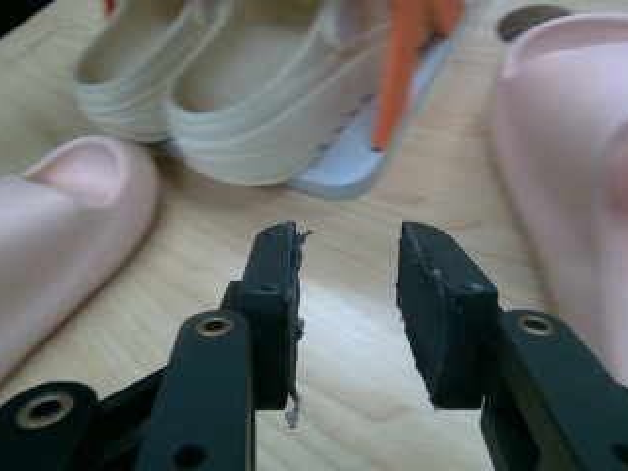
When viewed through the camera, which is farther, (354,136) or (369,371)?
(354,136)

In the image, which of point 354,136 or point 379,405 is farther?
point 354,136

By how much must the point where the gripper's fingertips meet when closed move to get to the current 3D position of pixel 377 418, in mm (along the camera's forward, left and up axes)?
(63, -17, -67)

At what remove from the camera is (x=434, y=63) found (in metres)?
0.277

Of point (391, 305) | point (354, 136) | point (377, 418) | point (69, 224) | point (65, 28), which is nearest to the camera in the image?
point (377, 418)

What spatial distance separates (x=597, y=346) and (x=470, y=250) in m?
0.071

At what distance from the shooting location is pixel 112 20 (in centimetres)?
29.9

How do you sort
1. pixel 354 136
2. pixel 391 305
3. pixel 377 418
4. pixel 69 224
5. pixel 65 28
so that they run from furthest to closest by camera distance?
pixel 65 28 > pixel 354 136 > pixel 69 224 > pixel 391 305 > pixel 377 418

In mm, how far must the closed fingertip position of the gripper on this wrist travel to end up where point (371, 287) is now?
99

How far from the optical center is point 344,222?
0.768ft

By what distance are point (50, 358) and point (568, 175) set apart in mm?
270

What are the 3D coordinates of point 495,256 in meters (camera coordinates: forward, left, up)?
(0.201, -0.086, -0.010)

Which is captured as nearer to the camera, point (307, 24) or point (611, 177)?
point (611, 177)

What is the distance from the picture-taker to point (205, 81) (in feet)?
0.814

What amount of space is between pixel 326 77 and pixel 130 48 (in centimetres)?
16.2

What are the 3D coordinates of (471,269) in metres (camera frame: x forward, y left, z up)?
(0.081, -0.030, -0.007)

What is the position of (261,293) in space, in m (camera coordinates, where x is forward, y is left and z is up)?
(0.076, 0.009, -0.010)

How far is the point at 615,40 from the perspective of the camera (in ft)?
0.767

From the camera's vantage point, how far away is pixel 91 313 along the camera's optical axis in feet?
0.798

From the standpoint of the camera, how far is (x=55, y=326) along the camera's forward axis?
239 millimetres

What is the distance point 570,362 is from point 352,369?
134mm

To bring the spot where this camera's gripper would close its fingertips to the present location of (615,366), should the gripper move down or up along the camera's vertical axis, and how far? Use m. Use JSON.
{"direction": "down", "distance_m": 0.034}

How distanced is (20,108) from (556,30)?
0.444 m

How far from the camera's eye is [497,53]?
0.915 feet

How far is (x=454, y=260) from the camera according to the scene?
0.085 m

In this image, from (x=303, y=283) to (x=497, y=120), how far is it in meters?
0.133

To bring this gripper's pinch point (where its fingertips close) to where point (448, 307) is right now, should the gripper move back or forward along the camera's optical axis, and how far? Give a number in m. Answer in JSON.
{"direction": "back", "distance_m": 0.038}
